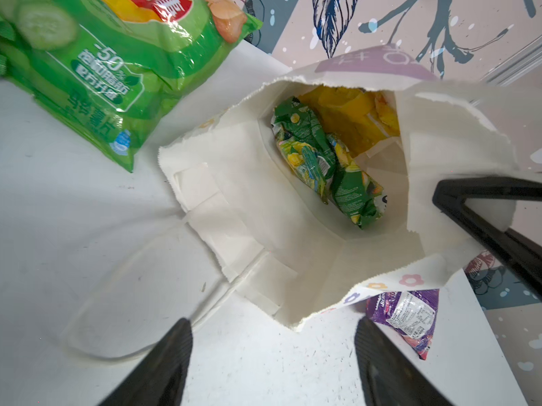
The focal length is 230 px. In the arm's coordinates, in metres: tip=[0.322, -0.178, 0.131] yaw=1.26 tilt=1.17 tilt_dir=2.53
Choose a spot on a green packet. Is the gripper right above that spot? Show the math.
Green packet: pixel (317, 157)
Spot straight below the gripper: (180, 348)
Error right in the picture ≈ 0.097 m
Error up in the picture ≈ 0.179 m
Picture right, in the arm's axes = (cos(yaw), sin(yaw)) = (cos(1.26), sin(1.26)) = (0.306, 0.952)
Picture up, in the arm's axes = (-sin(yaw), cos(yaw)) = (-0.952, 0.306)
Move = error right × picture right + error up × picture up = 0.097 × (0.306, 0.952) + 0.179 × (-0.952, 0.306) = (-0.141, 0.147) m
Target = tip + move = (0.322, -0.178) + (-0.141, 0.147) = (0.181, -0.031) m
Distance to move = √((-0.141)² + 0.147²) = 0.204 m
Lined up (within 0.02 m)? 0.204 ≥ 0.02, so no
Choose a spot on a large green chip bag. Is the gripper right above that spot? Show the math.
Large green chip bag: pixel (107, 60)
Spot straight below the gripper: (180, 348)
Error right in the picture ≈ -0.113 m
Error up in the picture ≈ 0.172 m
Picture right, in the arm's axes = (cos(yaw), sin(yaw)) = (cos(1.26), sin(1.26)) = (0.306, 0.952)
Picture up, in the arm's axes = (-sin(yaw), cos(yaw)) = (-0.952, 0.306)
Move = error right × picture right + error up × picture up = -0.113 × (0.306, 0.952) + 0.172 × (-0.952, 0.306) = (-0.198, -0.055) m
Target = tip + move = (0.322, -0.178) + (-0.198, -0.055) = (0.124, -0.233) m
Distance to move = √((-0.198)² + (-0.055)²) = 0.205 m
Lined up (within 0.02 m)? 0.205 ≥ 0.02, so no
